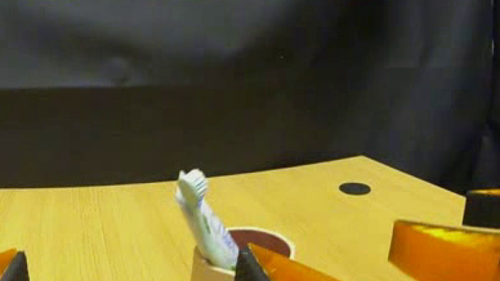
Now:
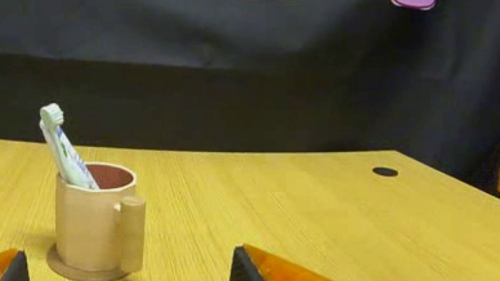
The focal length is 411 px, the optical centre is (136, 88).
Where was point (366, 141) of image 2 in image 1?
[327, 149]
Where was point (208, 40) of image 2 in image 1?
[120, 51]
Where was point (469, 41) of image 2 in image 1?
[438, 24]
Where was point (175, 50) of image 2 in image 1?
[80, 67]
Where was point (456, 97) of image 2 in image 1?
[429, 89]
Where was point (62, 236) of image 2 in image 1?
out of view
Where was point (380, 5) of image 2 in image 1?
out of view
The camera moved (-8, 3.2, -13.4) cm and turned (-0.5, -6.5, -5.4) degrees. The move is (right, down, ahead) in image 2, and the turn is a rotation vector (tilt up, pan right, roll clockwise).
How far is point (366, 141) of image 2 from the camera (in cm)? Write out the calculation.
Same point in image 1: (327, 149)
Lens distortion: too large to triangulate
Depth by eye ≈ 77.1 cm
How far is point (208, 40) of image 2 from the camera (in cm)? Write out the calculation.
Same point in image 1: (120, 51)
Lens distortion: too large to triangulate
Depth by eye ≈ 73.5 cm
